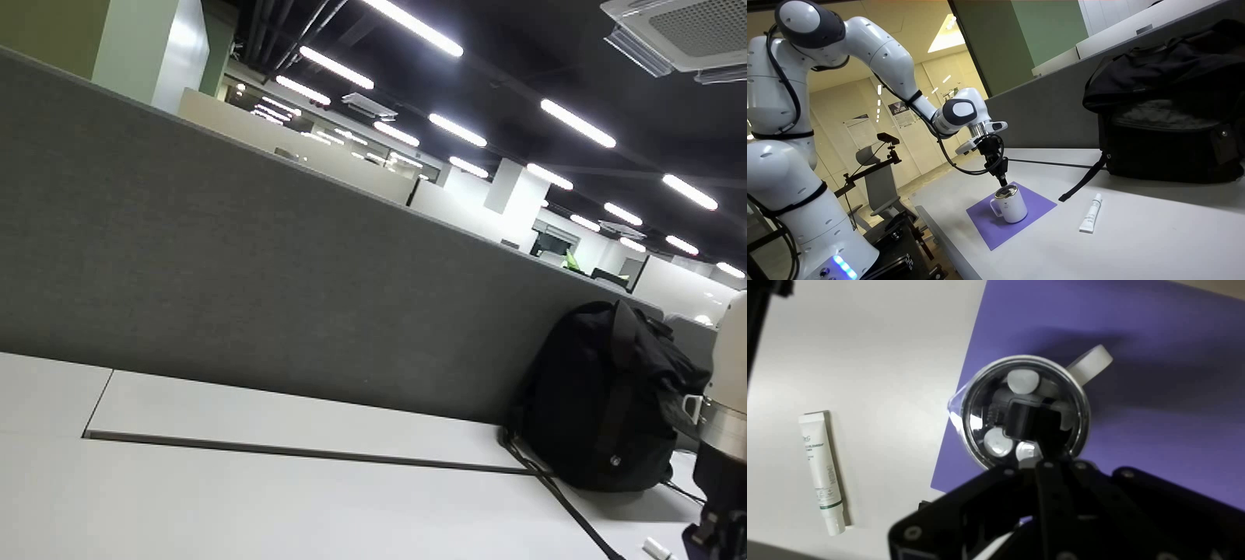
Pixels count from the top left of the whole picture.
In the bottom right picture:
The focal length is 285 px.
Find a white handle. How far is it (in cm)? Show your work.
Pixel: (1091, 363)
Edges: (1082, 354), (1098, 374)
Apparent size = √((1098 - 1082)² + (374 - 354)²) = 26 px
Real size ≈ 1.8 cm
Distance = focal length × real size / apparent size = 285 × 1.8 / 26 = 19.7 cm
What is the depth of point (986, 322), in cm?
27.4
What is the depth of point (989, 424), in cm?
19.5
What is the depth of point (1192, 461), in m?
0.266
